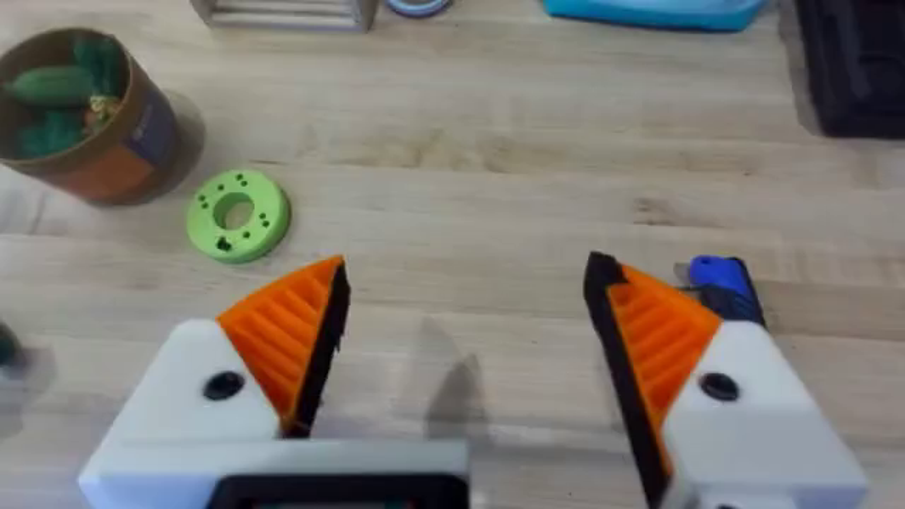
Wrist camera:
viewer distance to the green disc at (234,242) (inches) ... 18.0
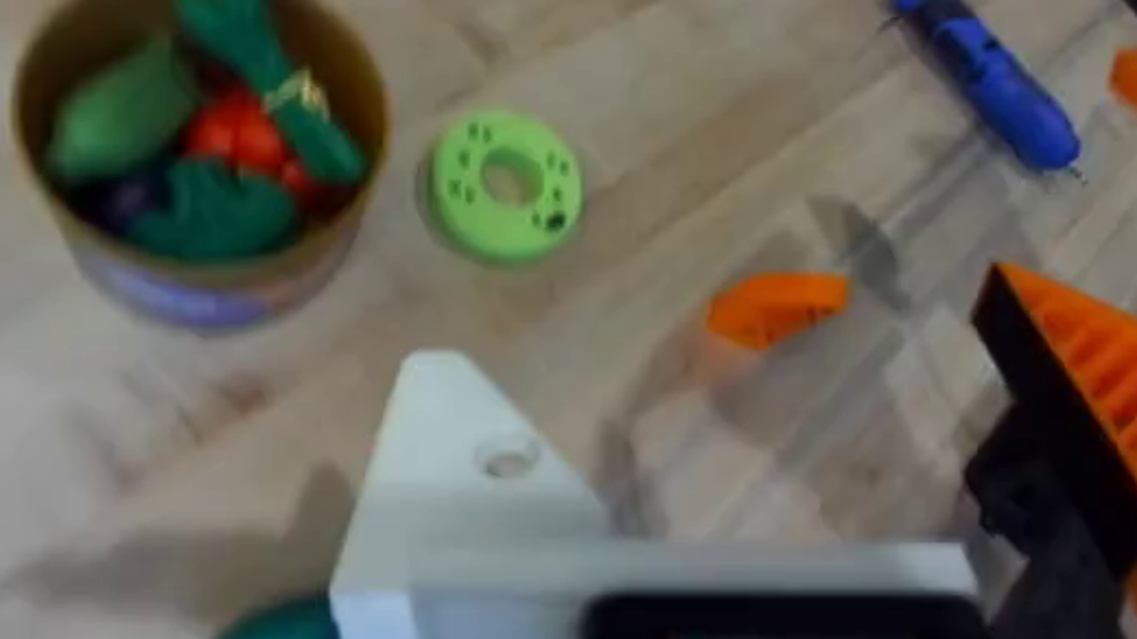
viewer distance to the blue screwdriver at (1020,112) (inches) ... 25.4
